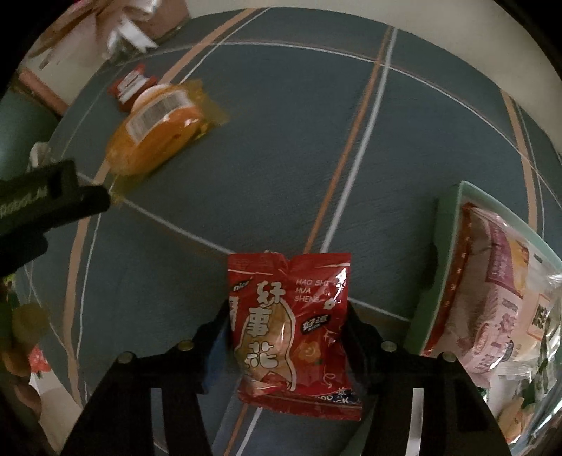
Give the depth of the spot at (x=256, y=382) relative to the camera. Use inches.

Roughly 3.4in.

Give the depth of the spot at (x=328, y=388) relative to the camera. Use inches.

Roughly 3.2in.

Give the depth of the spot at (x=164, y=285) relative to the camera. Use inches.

Roughly 5.2in.

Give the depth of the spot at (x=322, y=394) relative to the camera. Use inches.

Roughly 3.2in.

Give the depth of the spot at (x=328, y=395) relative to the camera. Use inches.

Roughly 3.2in.

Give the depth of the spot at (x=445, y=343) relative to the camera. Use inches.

Roughly 3.4in.

